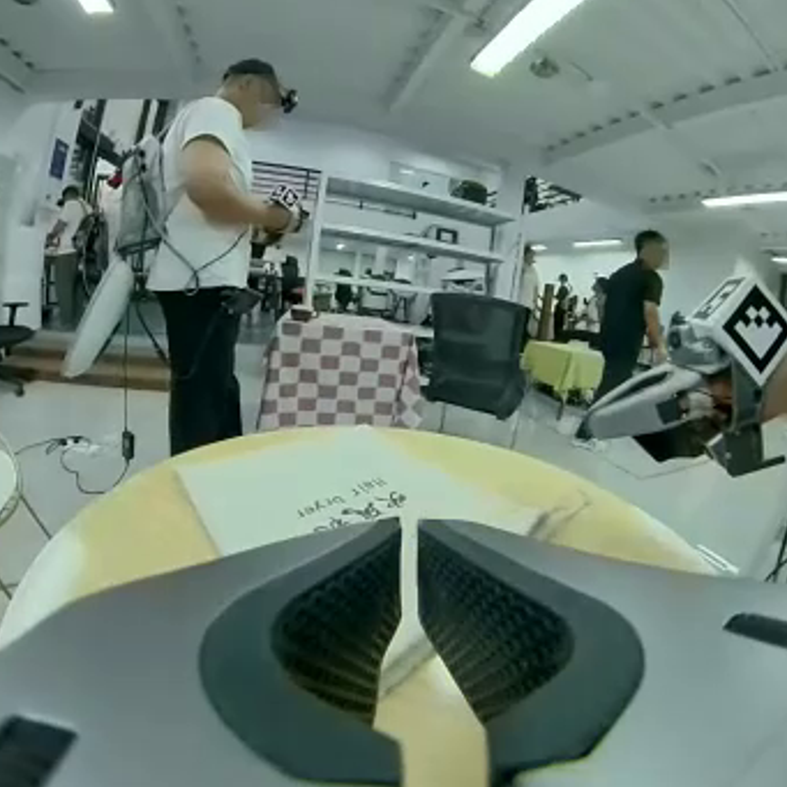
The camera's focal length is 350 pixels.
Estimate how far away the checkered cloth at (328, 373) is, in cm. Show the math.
Physical size ≈ 67.8 cm
Edges: (268, 373), (418, 373)
Apparent size = 418 - 268 = 150 px
Depth = focal length × physical size / apparent size = 350 × 67.8 / 150 = 158.2 cm
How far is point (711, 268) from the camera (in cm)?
435.2
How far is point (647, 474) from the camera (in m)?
2.129
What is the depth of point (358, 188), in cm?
296.0
